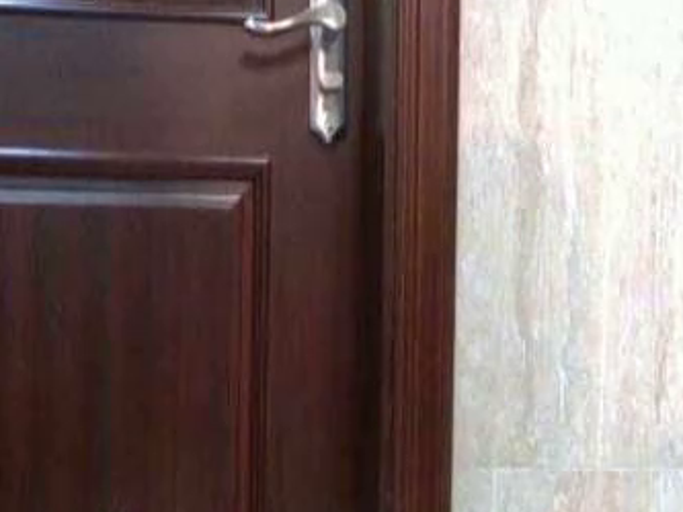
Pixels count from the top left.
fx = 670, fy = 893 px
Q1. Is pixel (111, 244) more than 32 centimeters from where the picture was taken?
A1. Yes

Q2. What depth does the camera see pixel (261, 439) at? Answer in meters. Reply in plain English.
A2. Pixel (261, 439) is at a depth of 0.811 meters.

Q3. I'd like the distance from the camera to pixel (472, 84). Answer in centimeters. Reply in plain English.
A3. The estimated depth of pixel (472, 84) from the camera is 77.1 centimeters.

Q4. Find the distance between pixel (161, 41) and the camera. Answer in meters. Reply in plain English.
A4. Pixel (161, 41) is at a depth of 0.801 meters.

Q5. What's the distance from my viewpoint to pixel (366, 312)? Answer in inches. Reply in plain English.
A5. The estimated depth of pixel (366, 312) from the camera is 31.7 inches.

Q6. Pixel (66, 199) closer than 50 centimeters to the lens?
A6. No

